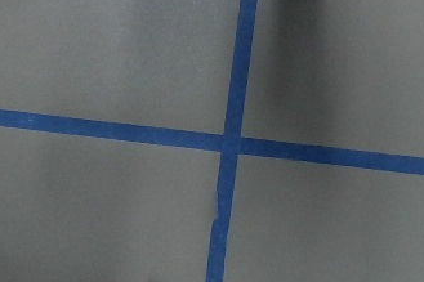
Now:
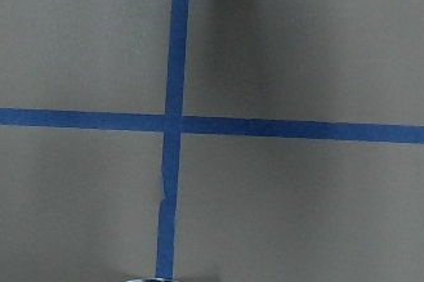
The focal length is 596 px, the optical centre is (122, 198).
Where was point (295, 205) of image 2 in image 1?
[348, 233]
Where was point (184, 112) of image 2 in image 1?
[243, 134]
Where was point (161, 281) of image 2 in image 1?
out of view
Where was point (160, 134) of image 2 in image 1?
[217, 153]
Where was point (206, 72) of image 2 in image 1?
[267, 95]
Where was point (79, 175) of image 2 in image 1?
[134, 189]
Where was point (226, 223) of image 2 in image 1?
[277, 246]
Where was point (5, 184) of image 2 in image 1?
[60, 192]
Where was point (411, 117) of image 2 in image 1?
out of view
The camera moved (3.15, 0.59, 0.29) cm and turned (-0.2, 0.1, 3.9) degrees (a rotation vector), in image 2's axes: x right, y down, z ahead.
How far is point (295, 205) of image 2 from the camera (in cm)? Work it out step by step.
Same point in image 1: (348, 233)
Lens distortion: small
Corrected for the turn = (348, 233) rotated by (0.2, -0.1, -3.9) degrees = (349, 215)
Parallax in x = 349 - 295 = 54 px
Pixels from centre = 349 - 122 = 227 px
Depth = (focal length * move right - pixels from centre * move ahead) / parallax = (596 * 3.15 - 227 * 0.29) / 54 = (1877.4 - 65.83) / 54 = 1811.57 / 54 = 33.5 cm
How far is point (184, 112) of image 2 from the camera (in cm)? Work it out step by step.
Same point in image 1: (243, 134)
Lens distortion: small
Corrected for the turn = (243, 134) rotated by (0.2, -0.1, -3.9) degrees = (237, 124)
Parallax in x = 237 - 184 = 53 px
Pixels from centre = 237 - 122 = 115 px
Depth = (focal length * move right - pixels from centre * move ahead) / parallax = (596 * 3.15 - 115 * 0.29) / 53 = (1877.4 - 33.35) / 53 = 1844.05 / 53 = 34.8 cm
